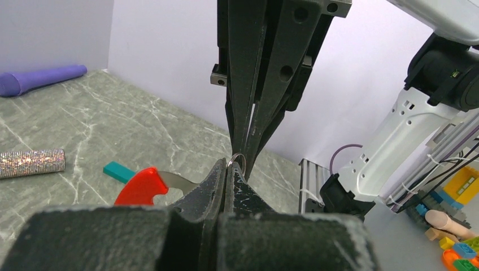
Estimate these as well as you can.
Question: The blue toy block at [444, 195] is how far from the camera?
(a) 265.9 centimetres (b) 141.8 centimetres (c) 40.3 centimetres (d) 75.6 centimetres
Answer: d

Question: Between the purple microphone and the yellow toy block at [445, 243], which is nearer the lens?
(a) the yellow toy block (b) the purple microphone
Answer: b

